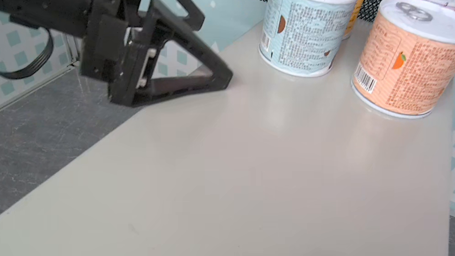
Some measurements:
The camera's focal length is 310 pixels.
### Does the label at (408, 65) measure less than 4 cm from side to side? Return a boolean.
false

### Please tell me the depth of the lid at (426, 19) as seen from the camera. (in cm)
24.0

